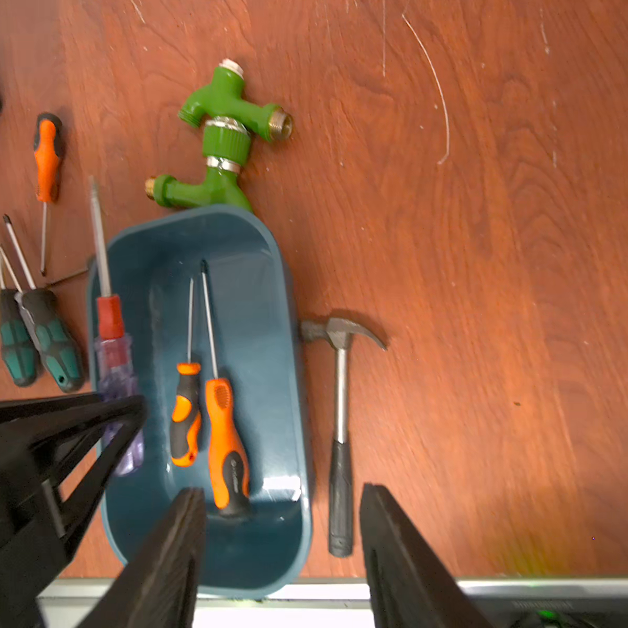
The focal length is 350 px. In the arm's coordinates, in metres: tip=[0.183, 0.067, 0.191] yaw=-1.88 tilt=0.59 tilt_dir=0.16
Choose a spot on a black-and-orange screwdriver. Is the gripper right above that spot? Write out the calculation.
Black-and-orange screwdriver: at (184, 426)
Where the gripper would land: (361, 397)
Gap right in the image ~ -0.141 m
Gap up in the image ~ -0.026 m
Image right, in the arm's axes = (cos(yaw), sin(yaw)) = (cos(-1.88), sin(-1.88)) = (-0.304, -0.953)
Image up, in the arm's axes = (-sin(yaw), cos(yaw)) = (0.953, -0.304)
Move = gap right * image right + gap up * image up = -0.141 * (-0.304, -0.953) + (-0.026) * (0.953, -0.304) = (0.018, 0.142) m
New position = tip + move = (0.183, 0.067) + (0.018, 0.142) = (0.201, 0.209) m
Length of the move = sqrt(0.018**2 + 0.142**2) = 0.143 m
Lined up (within 0.02 m)? 0.143 >= 0.02, so no
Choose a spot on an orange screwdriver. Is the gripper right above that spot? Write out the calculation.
Orange screwdriver: at (226, 454)
Where the gripper would land: (361, 397)
Gap right in the image ~ -0.101 m
Gap up in the image ~ -0.043 m
Image right, in the arm's axes = (cos(yaw), sin(yaw)) = (cos(-1.88), sin(-1.88)) = (-0.304, -0.953)
Image up, in the arm's axes = (-sin(yaw), cos(yaw)) = (0.953, -0.304)
Move = gap right * image right + gap up * image up = -0.101 * (-0.304, -0.953) + (-0.043) * (0.953, -0.304) = (-0.010, 0.109) m
New position = tip + move = (0.183, 0.067) + (-0.010, 0.109) = (0.173, 0.176) m
Length of the move = sqrt((-0.010)**2 + 0.109**2) = 0.109 m
Lined up (within 0.02 m)? 0.109 >= 0.02, so no
